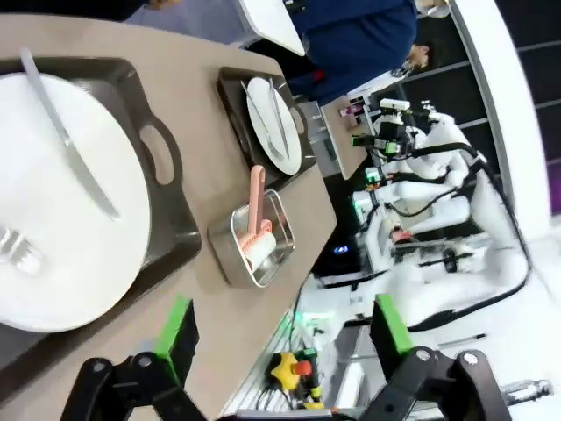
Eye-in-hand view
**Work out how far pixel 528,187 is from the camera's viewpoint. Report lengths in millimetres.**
3518

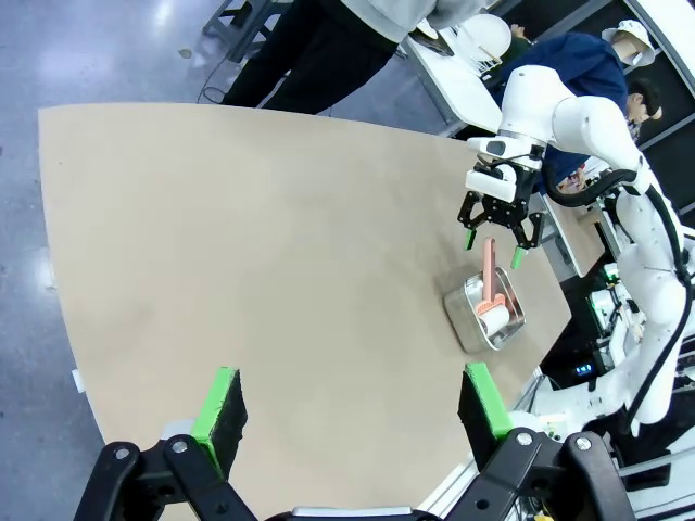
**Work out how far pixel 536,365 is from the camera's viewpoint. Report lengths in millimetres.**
785

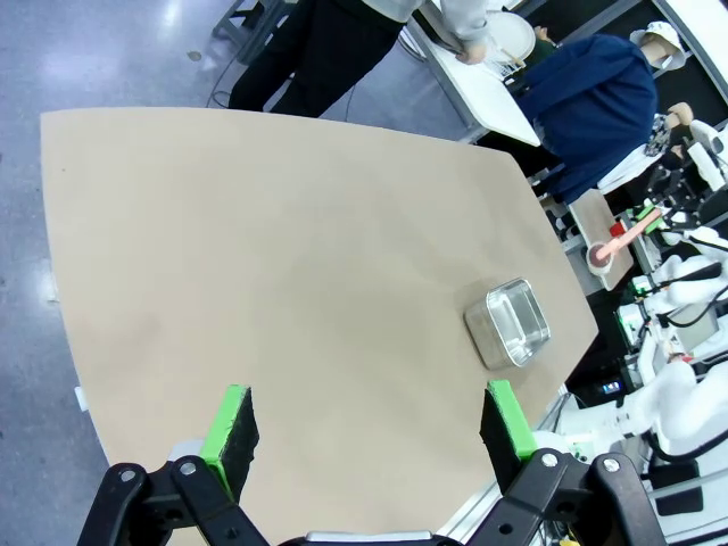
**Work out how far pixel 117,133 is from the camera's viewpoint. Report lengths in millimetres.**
377

